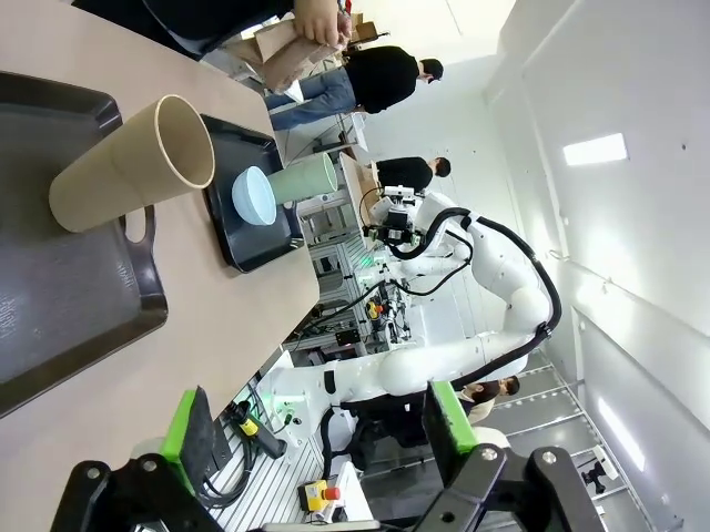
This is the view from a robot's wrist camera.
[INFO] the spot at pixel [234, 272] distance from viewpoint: 2 feet
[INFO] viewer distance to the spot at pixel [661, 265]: 7 feet
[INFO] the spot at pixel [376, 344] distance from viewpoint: 9 feet
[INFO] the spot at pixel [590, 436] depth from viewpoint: 11 feet
